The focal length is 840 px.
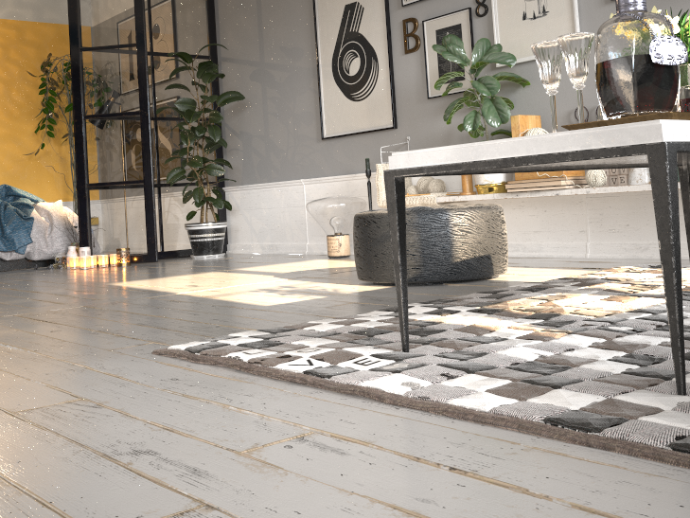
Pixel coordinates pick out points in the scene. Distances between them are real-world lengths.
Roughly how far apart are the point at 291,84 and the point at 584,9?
2733 millimetres

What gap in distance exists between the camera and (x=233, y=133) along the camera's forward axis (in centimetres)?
740

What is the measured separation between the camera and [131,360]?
230 centimetres

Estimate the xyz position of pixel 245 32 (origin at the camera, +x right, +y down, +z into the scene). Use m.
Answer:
(-0.87, -1.97, 7.12)

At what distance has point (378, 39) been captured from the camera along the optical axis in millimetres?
5857

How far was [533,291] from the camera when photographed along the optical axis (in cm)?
316

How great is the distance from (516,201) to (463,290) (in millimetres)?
1756

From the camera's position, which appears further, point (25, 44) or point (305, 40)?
point (25, 44)

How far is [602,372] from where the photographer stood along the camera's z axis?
1764 mm

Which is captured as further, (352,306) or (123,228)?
(123,228)

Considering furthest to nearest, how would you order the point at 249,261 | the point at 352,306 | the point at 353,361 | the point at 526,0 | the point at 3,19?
the point at 3,19
the point at 249,261
the point at 526,0
the point at 352,306
the point at 353,361

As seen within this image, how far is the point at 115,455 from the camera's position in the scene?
142 centimetres

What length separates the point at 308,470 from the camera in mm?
1296

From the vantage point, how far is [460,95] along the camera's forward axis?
537 cm

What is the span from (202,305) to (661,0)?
2817mm

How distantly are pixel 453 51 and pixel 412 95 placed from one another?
0.96 meters

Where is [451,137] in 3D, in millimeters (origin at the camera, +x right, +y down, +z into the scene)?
(695, -794, 5469)

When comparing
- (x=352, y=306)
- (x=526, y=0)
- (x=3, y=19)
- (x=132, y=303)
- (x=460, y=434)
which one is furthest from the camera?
(x=3, y=19)

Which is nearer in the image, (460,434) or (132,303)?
(460,434)

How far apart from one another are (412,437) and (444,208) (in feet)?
7.90

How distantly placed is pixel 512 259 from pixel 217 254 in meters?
2.82

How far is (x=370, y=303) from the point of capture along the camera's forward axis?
10.7 feet

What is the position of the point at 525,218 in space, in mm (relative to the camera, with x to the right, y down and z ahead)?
(1085, -248, 5087)
